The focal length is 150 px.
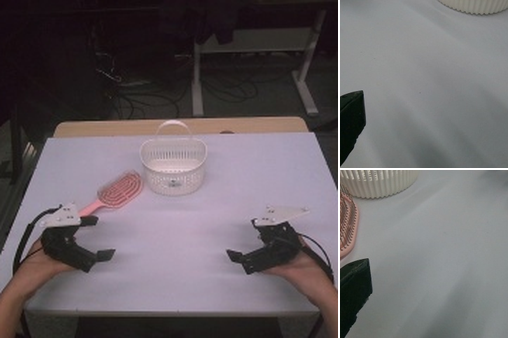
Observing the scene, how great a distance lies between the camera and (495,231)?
21.6 centimetres

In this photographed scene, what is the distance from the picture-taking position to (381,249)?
0.184 metres

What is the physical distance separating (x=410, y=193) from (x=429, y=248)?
4.73 inches

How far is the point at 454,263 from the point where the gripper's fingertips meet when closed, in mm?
69

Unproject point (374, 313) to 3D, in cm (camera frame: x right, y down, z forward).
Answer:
(-4.6, 5.4, 14.0)

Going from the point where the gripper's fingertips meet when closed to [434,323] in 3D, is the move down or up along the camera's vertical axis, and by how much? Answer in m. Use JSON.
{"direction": "down", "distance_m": 0.057}

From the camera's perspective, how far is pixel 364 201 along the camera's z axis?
0.772ft

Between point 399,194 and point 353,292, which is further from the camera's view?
point 399,194

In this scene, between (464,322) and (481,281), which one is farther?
(481,281)

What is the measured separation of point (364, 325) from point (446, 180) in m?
0.277

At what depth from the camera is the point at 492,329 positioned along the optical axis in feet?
0.446

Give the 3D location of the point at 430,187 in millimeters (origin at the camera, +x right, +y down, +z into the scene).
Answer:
(12, -120, 274)

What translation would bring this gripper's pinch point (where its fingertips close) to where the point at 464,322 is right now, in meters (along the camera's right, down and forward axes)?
(0.022, 0.057, 0.027)

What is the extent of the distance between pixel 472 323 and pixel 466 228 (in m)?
0.128

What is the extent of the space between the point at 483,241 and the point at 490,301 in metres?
0.083

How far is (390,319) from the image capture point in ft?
0.453

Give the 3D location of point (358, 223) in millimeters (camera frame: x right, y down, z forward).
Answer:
(-87, -41, 207)

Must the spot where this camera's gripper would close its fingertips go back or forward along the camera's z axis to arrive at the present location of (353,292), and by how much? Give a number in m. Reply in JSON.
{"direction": "back", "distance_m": 0.041}

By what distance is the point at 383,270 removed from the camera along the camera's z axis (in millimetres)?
167

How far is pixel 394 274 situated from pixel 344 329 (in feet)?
0.332

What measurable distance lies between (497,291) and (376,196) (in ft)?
0.697

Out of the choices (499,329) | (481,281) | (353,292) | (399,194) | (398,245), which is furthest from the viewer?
(399,194)

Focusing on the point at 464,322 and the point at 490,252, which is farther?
the point at 490,252

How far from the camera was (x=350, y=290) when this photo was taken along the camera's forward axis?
0.068m

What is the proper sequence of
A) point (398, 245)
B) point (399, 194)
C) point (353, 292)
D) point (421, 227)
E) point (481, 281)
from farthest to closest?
1. point (399, 194)
2. point (421, 227)
3. point (398, 245)
4. point (481, 281)
5. point (353, 292)

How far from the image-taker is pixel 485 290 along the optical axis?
15.9cm

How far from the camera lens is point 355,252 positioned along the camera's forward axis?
0.179 metres
